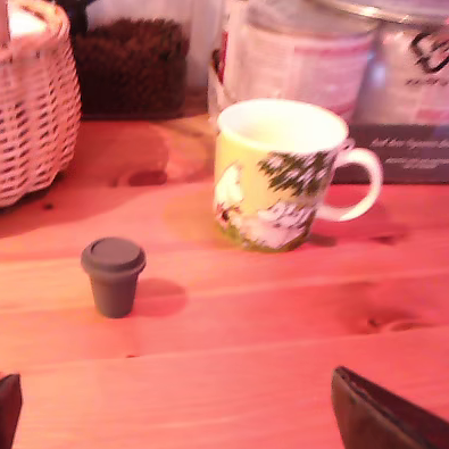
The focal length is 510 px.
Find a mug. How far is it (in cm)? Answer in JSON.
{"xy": [277, 174], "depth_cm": 31.3}
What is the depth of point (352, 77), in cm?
39.1
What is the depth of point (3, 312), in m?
0.300
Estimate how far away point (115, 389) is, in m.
0.259
